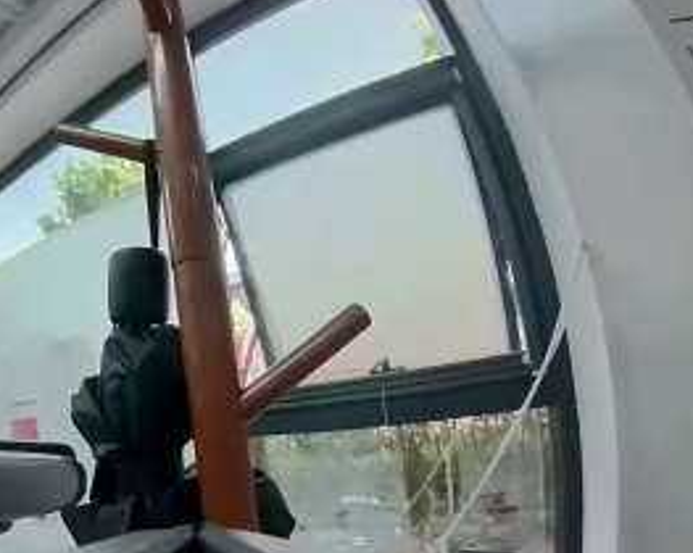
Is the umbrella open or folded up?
The umbrella is folded up.
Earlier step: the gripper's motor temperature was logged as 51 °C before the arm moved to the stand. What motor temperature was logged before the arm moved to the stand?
51 °C
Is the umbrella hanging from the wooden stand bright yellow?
No, it's black.
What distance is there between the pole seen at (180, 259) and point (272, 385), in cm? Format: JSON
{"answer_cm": 9.1}
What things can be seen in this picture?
A brown wooden stand with pegs, a black folded umbrella, a dark-framed window, a white cord, a pale wall and some greenery outside.
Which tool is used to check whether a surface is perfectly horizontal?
A spirit level
